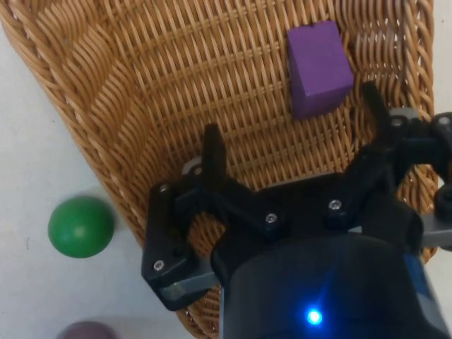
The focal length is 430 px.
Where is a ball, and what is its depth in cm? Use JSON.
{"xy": [82, 222], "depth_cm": 29.4}
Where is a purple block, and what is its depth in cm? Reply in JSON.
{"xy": [320, 72], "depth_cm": 24.9}
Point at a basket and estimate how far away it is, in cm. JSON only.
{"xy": [135, 73], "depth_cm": 26.4}
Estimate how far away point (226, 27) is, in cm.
25.6
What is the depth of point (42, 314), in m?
0.39
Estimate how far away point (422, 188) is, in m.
0.27
